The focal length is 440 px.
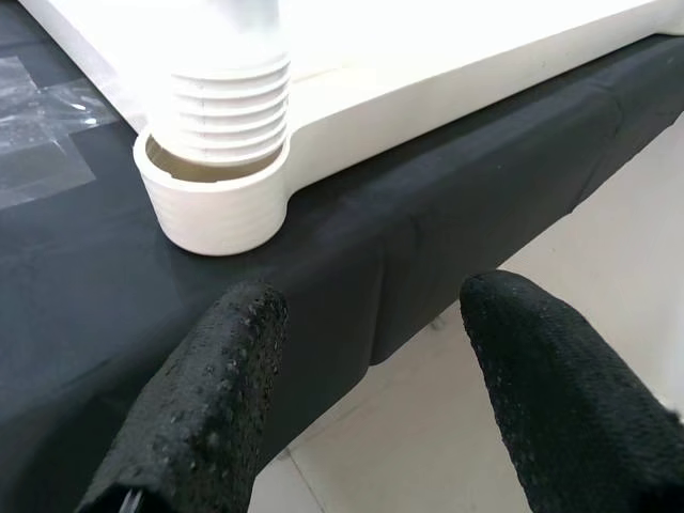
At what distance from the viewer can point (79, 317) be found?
14.7 centimetres

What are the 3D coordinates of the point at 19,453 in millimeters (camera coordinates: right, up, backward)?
(-96, -58, -124)

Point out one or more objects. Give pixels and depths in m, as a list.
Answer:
- socket (215,204): 0.146 m

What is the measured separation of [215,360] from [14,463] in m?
0.107

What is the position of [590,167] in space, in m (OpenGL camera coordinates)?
(0.194, 0.070, -0.344)

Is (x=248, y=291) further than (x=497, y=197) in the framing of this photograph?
No

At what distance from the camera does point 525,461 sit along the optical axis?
2.92 inches

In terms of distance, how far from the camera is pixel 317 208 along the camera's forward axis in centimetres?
19.7

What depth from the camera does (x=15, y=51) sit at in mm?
267

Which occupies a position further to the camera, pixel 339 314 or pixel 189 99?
pixel 339 314

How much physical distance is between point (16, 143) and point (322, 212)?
0.156 meters

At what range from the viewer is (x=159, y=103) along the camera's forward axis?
132mm

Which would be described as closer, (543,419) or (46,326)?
(543,419)

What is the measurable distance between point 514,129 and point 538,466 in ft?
0.763

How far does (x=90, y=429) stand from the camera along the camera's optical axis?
132mm

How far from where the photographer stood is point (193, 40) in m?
0.115

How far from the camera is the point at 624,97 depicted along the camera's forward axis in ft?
1.076

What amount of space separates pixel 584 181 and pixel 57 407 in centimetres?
37.4
